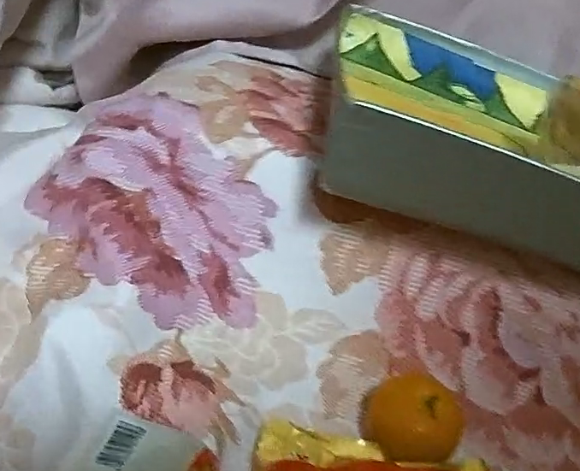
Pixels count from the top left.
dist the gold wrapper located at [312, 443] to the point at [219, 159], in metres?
Roughly 0.119 m.
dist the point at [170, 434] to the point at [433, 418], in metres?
Roughly 0.091 m.
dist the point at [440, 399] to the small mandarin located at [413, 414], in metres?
Roughly 0.012 m.
